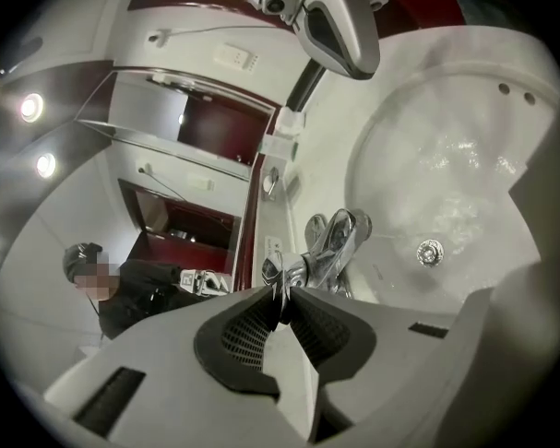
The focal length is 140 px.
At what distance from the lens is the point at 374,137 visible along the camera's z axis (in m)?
0.19

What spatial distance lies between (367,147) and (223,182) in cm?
85.2

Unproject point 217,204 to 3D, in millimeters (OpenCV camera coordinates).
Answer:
(-482, -150, 1005)

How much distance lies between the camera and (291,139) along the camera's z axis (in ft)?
1.79

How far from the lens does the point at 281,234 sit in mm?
352

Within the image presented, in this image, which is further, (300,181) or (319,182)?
(300,181)

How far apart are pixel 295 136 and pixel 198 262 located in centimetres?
153.8

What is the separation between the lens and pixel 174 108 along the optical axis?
1.18 meters

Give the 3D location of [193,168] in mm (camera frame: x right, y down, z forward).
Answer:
(-548, -348, 753)

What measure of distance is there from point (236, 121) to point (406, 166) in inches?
72.53

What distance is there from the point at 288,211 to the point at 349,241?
1.060 feet

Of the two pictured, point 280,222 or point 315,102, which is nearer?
point 280,222

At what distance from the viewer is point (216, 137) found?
1.50 m

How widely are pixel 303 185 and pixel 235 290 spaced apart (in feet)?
1.03

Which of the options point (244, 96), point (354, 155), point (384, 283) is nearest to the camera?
point (384, 283)

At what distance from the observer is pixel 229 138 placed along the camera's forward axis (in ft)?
4.99

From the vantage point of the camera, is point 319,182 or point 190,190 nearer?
point 319,182

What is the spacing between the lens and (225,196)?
0.95 meters

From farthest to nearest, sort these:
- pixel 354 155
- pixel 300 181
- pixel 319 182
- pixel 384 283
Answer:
pixel 300 181, pixel 319 182, pixel 354 155, pixel 384 283

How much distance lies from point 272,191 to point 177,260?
150.5 cm

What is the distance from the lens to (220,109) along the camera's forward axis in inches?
49.89

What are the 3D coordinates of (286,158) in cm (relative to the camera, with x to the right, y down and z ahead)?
(2.5, -25.7, 50.4)

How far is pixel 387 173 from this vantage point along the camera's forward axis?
0.522ft
